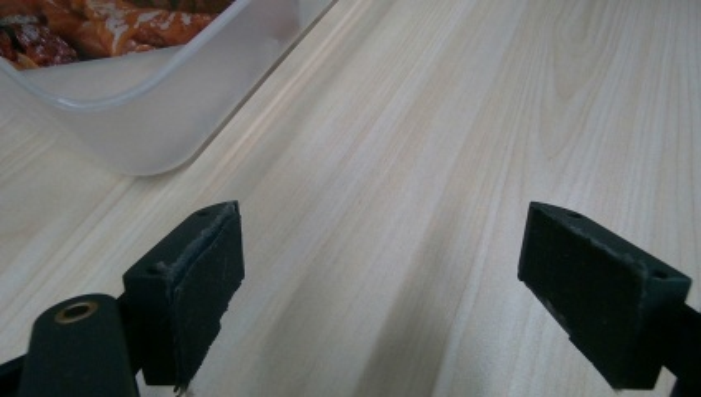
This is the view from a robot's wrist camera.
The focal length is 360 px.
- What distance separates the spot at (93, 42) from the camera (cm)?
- Estimated at 16.9 cm.
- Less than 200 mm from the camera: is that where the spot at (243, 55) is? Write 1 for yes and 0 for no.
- 1
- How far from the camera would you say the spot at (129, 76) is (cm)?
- The depth is 17.6 cm.
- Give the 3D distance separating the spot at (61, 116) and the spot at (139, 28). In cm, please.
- My estimate is 9.0 cm.
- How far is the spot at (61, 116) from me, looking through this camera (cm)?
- Depth: 10.1 cm.
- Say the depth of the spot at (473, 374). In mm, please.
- I'd estimate 122 mm.
